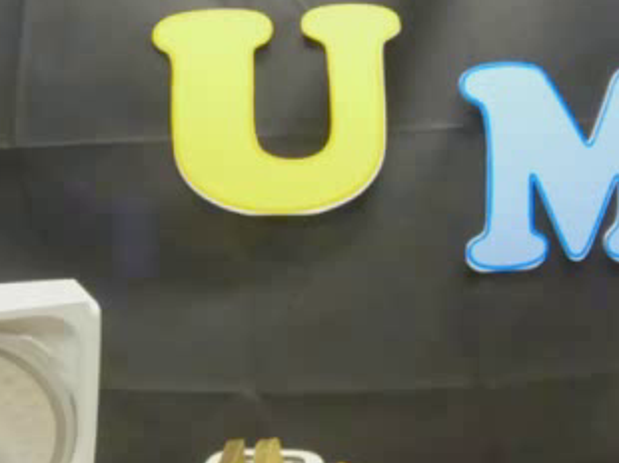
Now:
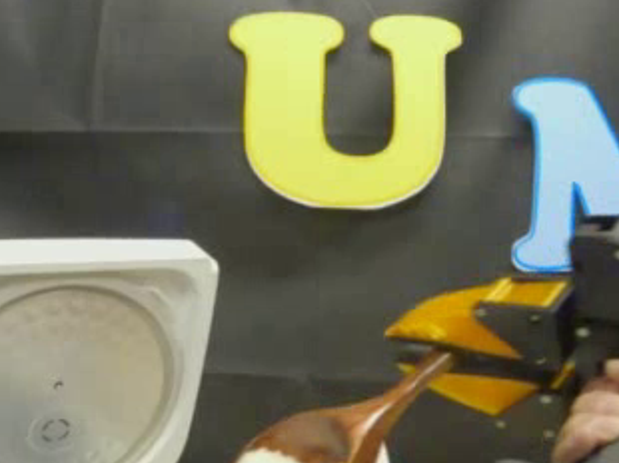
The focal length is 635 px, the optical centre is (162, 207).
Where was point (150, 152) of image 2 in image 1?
[79, 167]
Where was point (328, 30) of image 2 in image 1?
[256, 26]
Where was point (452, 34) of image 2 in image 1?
[390, 22]
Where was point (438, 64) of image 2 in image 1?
[376, 55]
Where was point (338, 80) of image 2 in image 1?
[269, 79]
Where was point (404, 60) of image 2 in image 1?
[339, 53]
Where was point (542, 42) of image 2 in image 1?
[490, 25]
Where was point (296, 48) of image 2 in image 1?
[223, 47]
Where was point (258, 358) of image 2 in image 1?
[203, 375]
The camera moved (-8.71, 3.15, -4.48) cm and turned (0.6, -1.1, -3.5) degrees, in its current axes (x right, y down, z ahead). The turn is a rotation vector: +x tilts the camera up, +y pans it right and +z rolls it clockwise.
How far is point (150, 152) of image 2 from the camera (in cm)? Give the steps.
In image 1: (79, 167)
Lens distortion: too large to triangulate
Depth ≈ 100.2 cm
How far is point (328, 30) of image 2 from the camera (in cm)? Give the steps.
In image 1: (256, 26)
Lens distortion: too large to triangulate
Depth ≈ 93.2 cm
